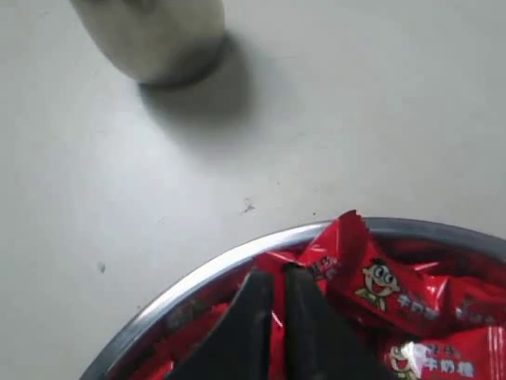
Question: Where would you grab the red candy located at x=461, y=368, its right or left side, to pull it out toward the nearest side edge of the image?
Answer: Right

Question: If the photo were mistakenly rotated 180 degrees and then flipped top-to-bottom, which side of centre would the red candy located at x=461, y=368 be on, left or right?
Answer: Left

